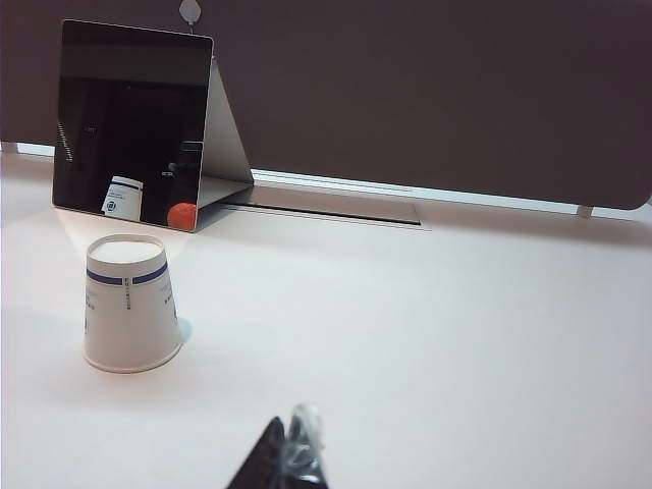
How far do I need to slide sideways to line up with the cup seen at (132, 335) (meters)? Return JSON. Use signs: + is right.
=> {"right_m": -0.140}
How far forward of the tool tip is the cup seen at (132, 335), along the tool axis (meters)? Return JSON.
=> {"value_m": 0.189}
